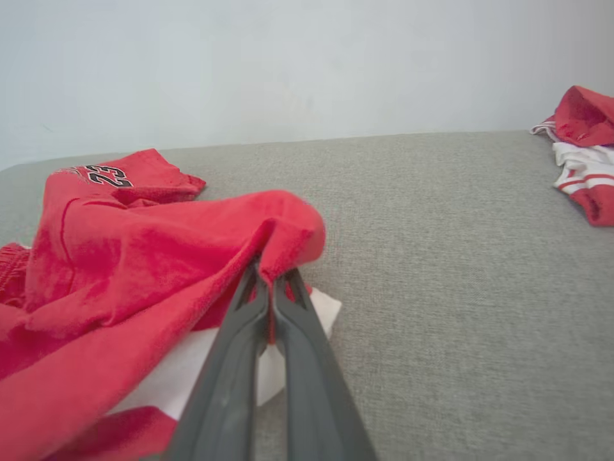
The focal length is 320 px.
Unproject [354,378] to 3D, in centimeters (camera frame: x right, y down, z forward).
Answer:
(2.2, 6.9, 14.5)

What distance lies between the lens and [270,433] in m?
0.129

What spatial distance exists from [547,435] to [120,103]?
70.9cm

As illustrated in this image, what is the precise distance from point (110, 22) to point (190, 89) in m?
0.158

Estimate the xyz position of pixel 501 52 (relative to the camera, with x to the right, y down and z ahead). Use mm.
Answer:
(259, -238, 453)

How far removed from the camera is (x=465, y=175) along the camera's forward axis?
0.277m

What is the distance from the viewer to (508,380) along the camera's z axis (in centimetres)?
13.9

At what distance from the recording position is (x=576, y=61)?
44.2cm

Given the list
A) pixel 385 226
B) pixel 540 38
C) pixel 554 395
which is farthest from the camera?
pixel 540 38

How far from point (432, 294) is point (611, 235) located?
0.126 m

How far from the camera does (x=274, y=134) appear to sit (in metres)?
0.567

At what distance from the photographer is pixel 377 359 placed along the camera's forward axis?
0.151 m

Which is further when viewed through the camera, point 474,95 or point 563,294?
point 474,95

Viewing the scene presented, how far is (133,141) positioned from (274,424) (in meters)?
0.646

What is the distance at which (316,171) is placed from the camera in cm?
30.7

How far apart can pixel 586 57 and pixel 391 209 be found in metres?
0.418

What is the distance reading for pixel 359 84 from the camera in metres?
0.503

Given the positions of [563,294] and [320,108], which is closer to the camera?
[563,294]

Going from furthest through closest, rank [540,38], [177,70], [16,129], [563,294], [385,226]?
[16,129], [177,70], [540,38], [385,226], [563,294]

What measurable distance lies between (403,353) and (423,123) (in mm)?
451

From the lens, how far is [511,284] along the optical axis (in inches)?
7.04

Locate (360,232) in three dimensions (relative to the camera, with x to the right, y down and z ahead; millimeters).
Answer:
(37, 1, 225)

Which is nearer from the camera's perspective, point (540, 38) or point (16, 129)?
point (540, 38)
